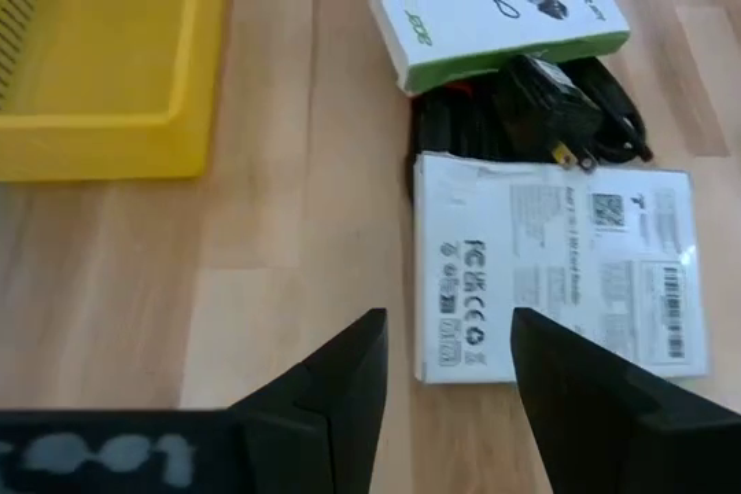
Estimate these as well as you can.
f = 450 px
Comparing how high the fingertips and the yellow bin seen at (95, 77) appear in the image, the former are lower.
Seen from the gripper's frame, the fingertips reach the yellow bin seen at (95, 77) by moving 169 mm to the left, 62 mm up and 137 mm forward.
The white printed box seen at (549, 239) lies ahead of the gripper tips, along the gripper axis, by 67 mm.
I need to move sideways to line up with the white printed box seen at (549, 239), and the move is 42 mm to the right.
